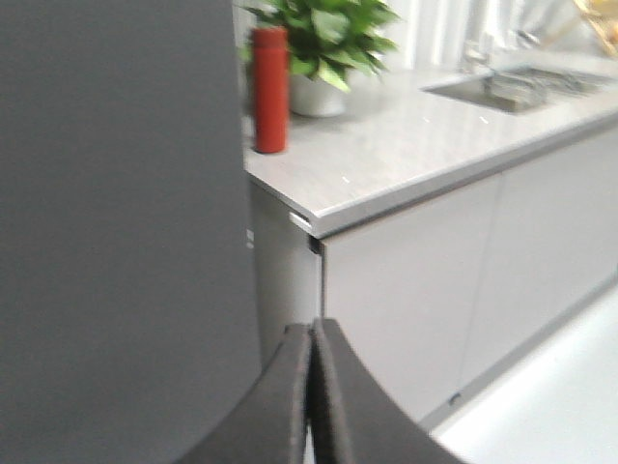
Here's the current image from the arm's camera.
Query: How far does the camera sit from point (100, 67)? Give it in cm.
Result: 38.6 centimetres.
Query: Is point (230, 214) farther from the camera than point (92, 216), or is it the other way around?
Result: Point (230, 214).
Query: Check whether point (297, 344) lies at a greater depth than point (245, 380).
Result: No.
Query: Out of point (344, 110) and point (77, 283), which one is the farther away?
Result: Point (344, 110).
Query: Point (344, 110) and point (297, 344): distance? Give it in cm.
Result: 113.8 centimetres.
